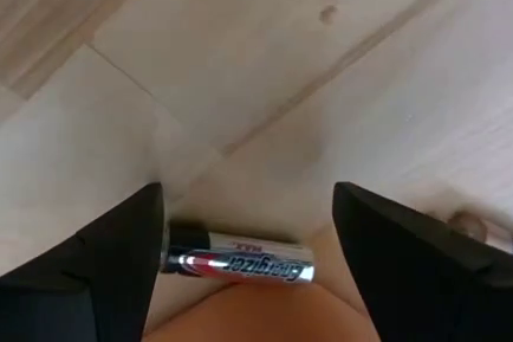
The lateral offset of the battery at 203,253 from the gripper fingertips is 12 mm to the left.
